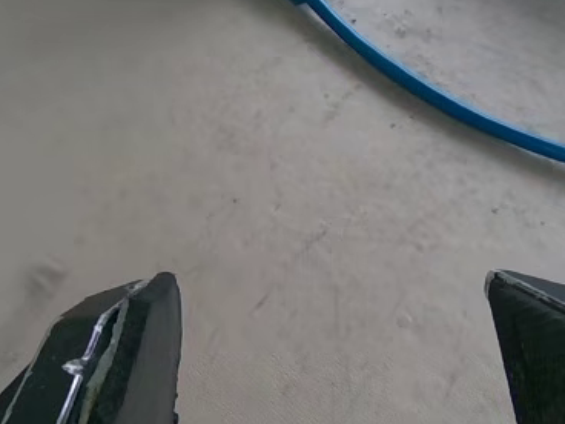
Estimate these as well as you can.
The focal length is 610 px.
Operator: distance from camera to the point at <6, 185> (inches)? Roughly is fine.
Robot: 6
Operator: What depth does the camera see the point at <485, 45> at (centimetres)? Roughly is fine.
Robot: 21
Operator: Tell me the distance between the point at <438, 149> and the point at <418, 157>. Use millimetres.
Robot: 7
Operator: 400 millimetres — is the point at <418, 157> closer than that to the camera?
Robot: yes
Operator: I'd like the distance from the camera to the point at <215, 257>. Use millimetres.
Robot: 157
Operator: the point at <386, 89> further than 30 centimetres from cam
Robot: no
